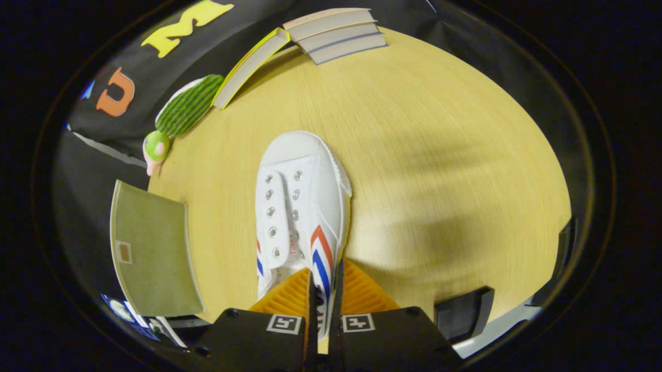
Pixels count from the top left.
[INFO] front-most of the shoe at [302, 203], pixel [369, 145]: shoe at [302, 203]
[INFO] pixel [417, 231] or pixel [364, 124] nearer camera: pixel [417, 231]
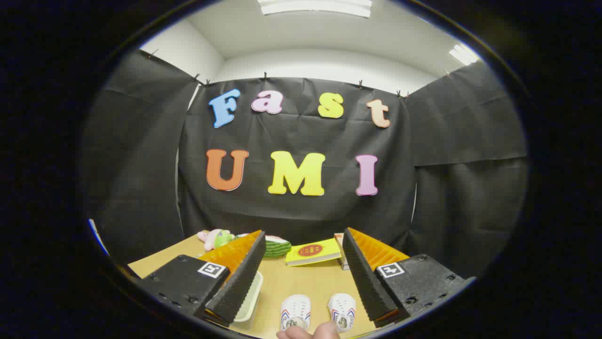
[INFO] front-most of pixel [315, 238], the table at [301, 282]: table at [301, 282]
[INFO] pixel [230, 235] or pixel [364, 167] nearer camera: pixel [230, 235]
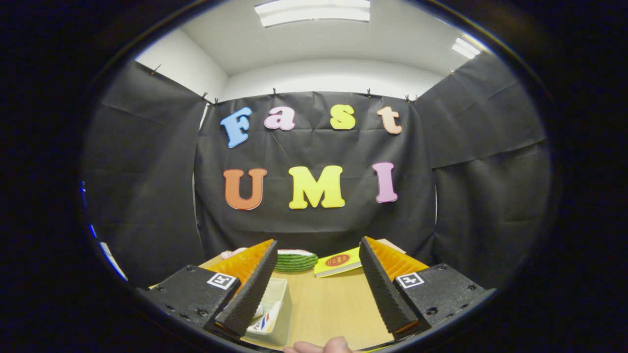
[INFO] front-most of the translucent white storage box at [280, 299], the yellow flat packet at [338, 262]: translucent white storage box
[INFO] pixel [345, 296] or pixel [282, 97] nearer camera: pixel [345, 296]
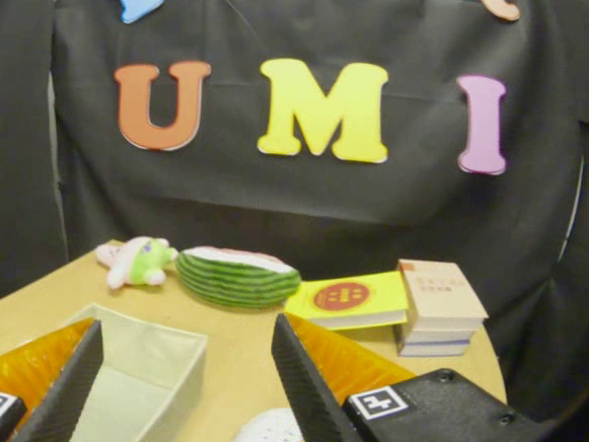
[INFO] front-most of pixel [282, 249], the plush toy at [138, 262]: plush toy at [138, 262]
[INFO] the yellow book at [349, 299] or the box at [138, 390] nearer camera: box
